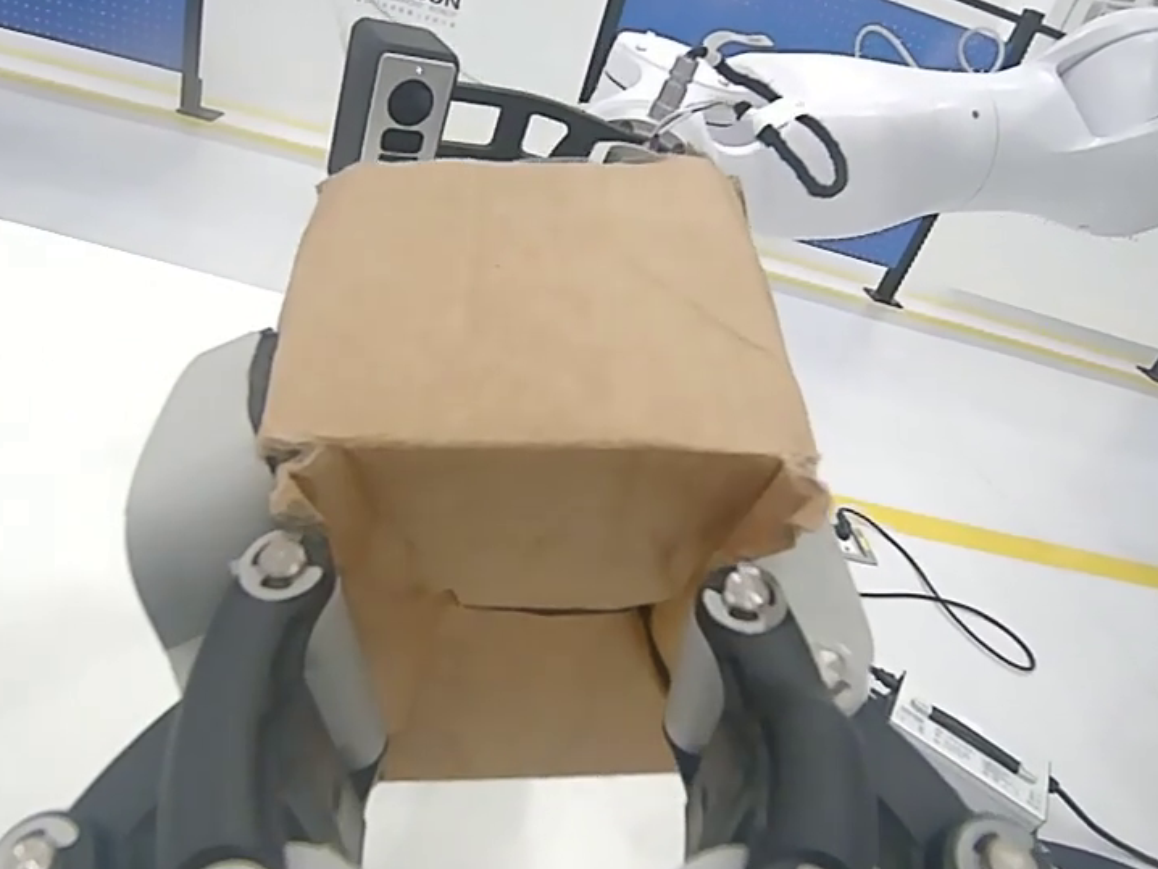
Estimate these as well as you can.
Input: Quick one: is the thin brown cardboard carton under 1 in wide? Return JSON.
Output: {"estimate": false}
Input: Give the true size of the thin brown cardboard carton along its longest axis. I need it in inches. Return JSON.
Output: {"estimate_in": 3.9}
Input: At what distance from the camera does the thin brown cardboard carton appear (inches)? Return JSON.
Output: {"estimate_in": 3.8}
